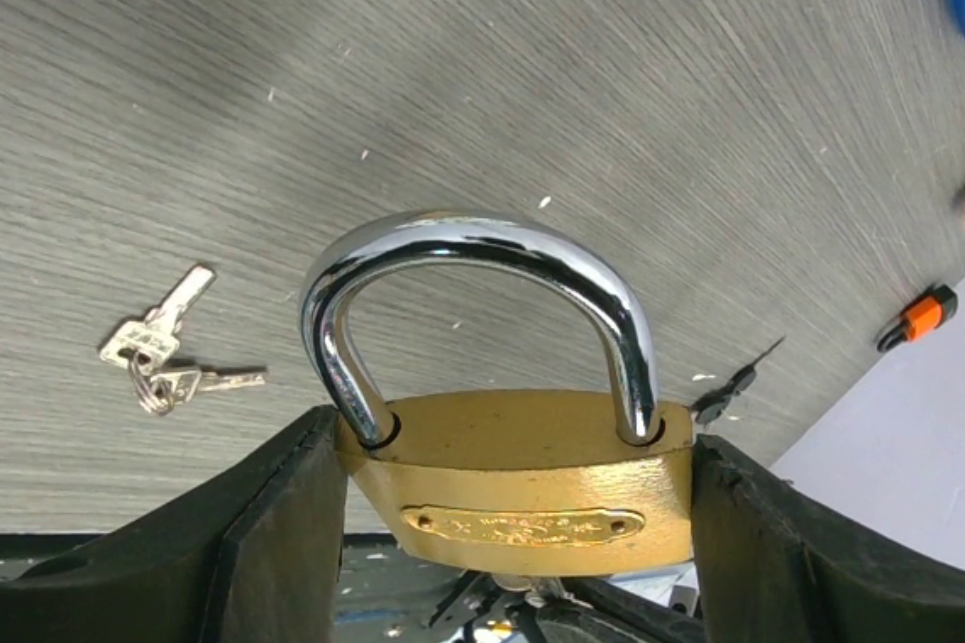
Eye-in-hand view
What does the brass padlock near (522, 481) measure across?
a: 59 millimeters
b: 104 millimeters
a
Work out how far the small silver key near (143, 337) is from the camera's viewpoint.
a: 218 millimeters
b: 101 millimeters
a
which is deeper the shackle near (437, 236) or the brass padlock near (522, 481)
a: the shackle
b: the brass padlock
b
